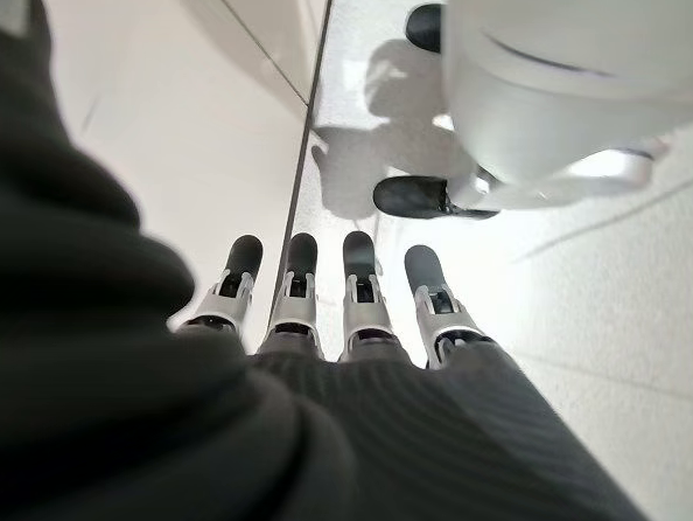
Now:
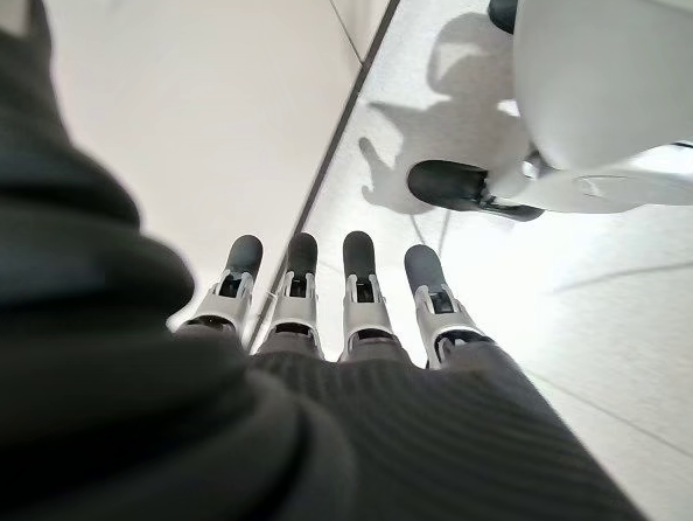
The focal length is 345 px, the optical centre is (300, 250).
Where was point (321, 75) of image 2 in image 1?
[274, 124]
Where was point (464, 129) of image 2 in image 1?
[412, 143]
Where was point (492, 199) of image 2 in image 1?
[455, 207]
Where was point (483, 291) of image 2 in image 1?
[467, 286]
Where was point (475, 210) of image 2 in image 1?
[440, 217]
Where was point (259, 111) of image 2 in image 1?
[228, 173]
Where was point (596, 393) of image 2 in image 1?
[592, 355]
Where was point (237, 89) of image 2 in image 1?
[205, 160]
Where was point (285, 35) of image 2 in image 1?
[237, 100]
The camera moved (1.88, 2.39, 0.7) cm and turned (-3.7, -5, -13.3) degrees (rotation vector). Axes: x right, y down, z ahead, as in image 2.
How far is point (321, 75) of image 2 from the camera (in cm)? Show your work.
In image 1: (274, 124)
Lens distortion: small
Corrected for the turn = (274, 124) rotated by (3.7, 5, 13.3) degrees = (337, 99)
Parallax in y = 99 − 75 = 24 px
Pixels from centre = 99 − 250 = -151 px
Depth = (focal length × move down − pixels from centre × move ahead) ÷ parallax = (345 × 2.39 − (-151) × 0.7) ÷ 24 = (824.55 − (-105.7)) ÷ 24 = 930.25 ÷ 24 = 38.8 cm
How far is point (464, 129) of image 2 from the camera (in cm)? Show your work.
In image 1: (412, 143)
Lens distortion: small
Corrected for the turn = (412, 143) rotated by (3.7, 5, 13.3) degrees = (475, 148)
Parallax in y = 148 − 129 = 19 px
Pixels from centre = 148 − 250 = -102 px
Depth = (focal length × move down − pixels from centre × move ahead) ÷ parallax = (345 × 2.39 − (-102) × 0.7) ÷ 19 = (824.55 − (-71.4)) ÷ 19 = 895.95 ÷ 19 = 47.2 cm
